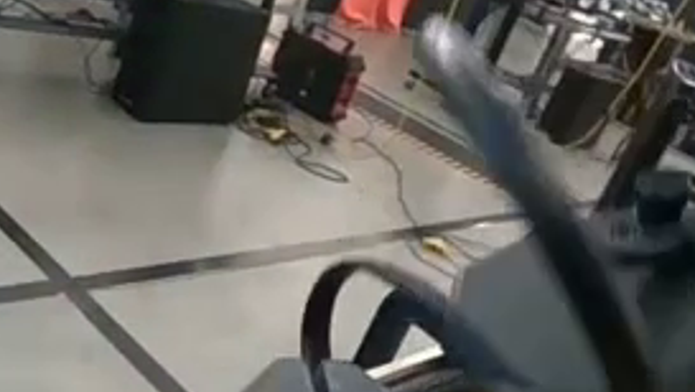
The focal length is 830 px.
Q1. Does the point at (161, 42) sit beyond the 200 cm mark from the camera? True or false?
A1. true

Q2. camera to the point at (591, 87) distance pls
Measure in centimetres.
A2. approx. 571.9 cm

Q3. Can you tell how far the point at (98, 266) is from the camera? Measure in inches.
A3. approx. 94.3 in

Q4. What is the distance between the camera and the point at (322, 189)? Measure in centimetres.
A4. approx. 372.5 cm

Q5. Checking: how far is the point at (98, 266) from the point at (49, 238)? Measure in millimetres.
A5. approx. 196 mm

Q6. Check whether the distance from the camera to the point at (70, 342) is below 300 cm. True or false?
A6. true

